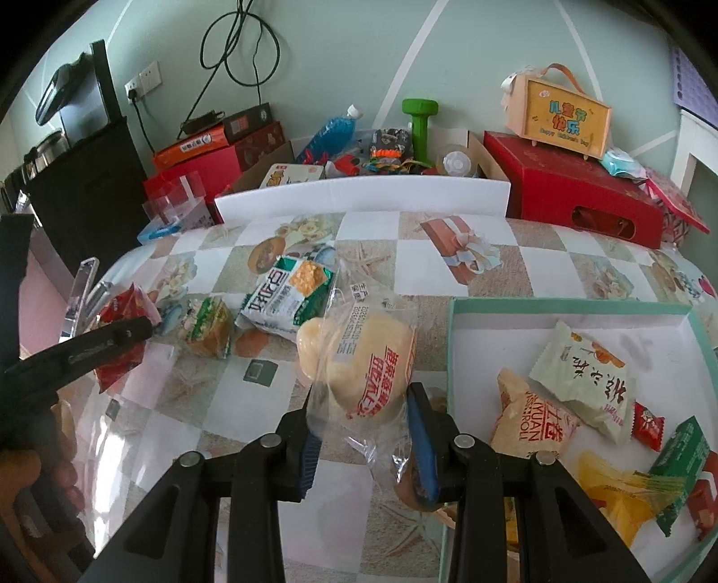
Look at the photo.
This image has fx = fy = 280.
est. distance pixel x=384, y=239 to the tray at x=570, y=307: 17.7 cm
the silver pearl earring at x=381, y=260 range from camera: no silver pearl earring in this image
